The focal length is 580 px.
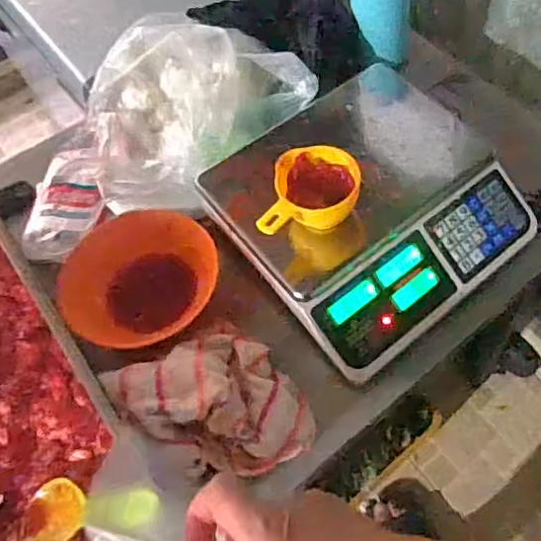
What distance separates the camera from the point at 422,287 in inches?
24.96

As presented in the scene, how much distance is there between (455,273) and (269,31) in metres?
0.452

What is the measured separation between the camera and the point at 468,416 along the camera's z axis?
1.339 m

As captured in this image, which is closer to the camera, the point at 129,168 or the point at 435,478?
the point at 129,168

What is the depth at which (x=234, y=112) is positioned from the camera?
774 mm

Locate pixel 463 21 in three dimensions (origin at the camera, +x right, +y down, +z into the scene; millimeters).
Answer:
(364, -471, 1018)

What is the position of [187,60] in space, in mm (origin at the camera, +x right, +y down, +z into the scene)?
(-108, -284, 787)

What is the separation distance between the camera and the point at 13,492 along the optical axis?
59.3 cm

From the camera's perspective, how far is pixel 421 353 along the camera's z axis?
64.4 centimetres

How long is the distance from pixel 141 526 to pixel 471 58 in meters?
0.968

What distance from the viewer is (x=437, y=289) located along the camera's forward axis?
0.642m

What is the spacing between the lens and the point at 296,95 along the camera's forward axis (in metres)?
0.735

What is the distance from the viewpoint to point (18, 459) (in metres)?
0.608

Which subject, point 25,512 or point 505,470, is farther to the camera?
point 505,470

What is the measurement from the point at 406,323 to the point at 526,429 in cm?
89.0

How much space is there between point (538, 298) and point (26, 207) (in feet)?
3.511

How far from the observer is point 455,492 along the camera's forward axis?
4.270 ft

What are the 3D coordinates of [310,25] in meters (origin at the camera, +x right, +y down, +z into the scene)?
(0.061, -0.360, 0.824)

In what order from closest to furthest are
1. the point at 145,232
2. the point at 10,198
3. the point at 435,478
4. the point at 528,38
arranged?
the point at 145,232 < the point at 10,198 < the point at 528,38 < the point at 435,478

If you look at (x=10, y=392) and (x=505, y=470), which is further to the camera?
(x=505, y=470)

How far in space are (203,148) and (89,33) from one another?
1.327 ft

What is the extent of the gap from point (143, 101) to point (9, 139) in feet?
4.561

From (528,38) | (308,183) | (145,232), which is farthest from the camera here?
(528,38)
